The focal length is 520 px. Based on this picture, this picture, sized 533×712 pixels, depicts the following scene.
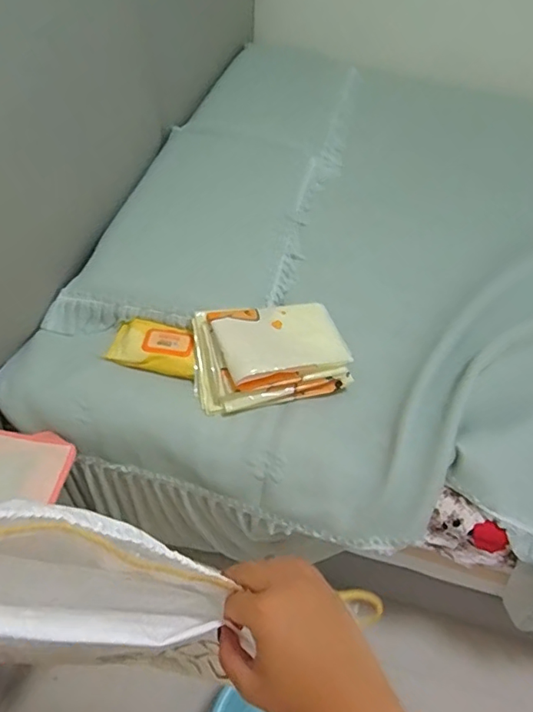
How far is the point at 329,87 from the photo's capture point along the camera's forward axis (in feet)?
5.578

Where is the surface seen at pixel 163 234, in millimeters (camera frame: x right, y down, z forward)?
(-260, -306, 1313)

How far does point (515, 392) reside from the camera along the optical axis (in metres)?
1.035

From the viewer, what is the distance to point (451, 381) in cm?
103.8

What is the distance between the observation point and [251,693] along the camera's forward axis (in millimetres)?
319

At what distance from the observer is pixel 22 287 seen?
0.975m

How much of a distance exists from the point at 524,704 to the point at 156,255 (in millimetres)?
1350

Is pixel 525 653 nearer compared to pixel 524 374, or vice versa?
pixel 524 374

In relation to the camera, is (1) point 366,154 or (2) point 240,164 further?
(1) point 366,154

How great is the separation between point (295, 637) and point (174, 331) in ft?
2.563

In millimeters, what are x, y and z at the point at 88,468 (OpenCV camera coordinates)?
(-345, 218, 1014)

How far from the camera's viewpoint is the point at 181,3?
4.148 feet

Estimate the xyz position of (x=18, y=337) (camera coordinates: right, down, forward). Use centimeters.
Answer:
(-47.9, -3.6, 101.0)

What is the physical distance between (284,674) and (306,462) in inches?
25.47

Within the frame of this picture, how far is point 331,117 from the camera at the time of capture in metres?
1.598

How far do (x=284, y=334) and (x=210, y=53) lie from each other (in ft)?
3.259

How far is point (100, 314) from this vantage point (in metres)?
1.050

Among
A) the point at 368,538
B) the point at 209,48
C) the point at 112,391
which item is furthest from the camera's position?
the point at 209,48

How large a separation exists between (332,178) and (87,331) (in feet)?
2.633

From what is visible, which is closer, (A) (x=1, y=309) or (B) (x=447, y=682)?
(A) (x=1, y=309)

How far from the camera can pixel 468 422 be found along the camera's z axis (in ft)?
3.238

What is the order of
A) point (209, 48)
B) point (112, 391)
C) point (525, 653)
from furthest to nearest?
point (209, 48) > point (525, 653) > point (112, 391)

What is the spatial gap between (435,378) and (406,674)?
0.827m
